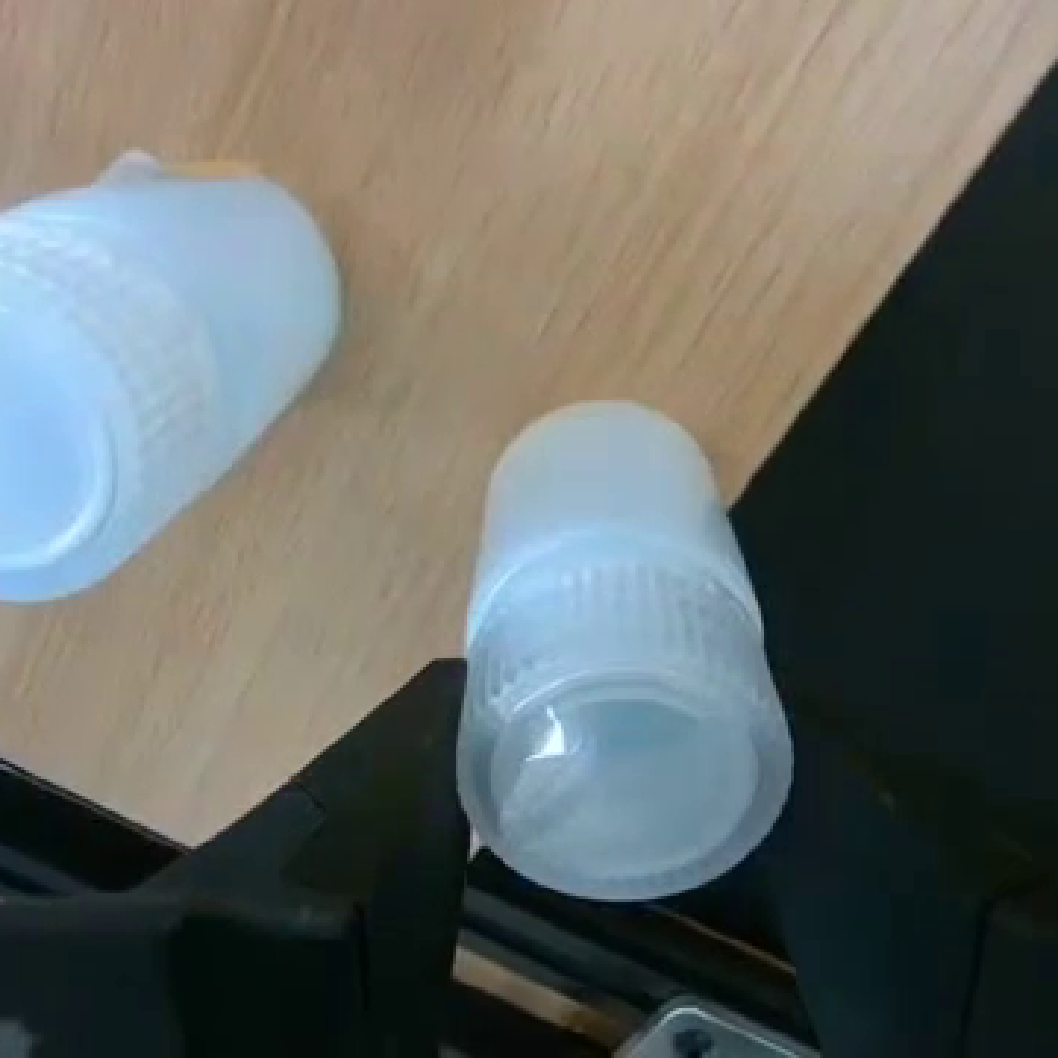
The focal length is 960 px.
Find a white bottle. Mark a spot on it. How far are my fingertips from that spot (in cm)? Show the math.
Where the fingertips would meet: at (611, 703), depth ~ 11.0 cm
White bottle: at (621, 747), depth ~ 8.9 cm
Ahead = object depth - fingertip depth = 8.9 - 11.0 = -2.1 cm
Right of the fingertips ~ -0.1 cm
Down from the fingertips ~ 0.1 cm
Straight-line distance = sqrt(ahead**2 + right**2 + down**2) = sqrt((-2.1)**2 + (-0.1)**2 + 0.1**2) = 2.1 cm
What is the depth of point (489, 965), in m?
0.241
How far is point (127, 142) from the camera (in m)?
0.127
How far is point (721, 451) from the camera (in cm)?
14.1
